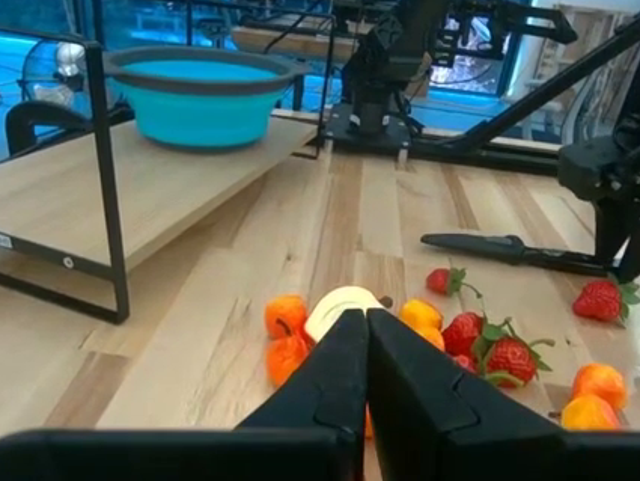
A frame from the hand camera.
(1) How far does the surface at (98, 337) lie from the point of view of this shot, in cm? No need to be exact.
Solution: about 33 cm
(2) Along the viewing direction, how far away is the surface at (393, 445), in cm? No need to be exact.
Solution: about 8 cm
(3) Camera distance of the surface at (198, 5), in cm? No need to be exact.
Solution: about 329 cm
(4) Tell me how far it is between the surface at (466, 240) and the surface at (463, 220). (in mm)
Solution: about 75 mm
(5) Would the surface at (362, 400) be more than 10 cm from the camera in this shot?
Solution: no
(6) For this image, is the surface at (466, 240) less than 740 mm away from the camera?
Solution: yes
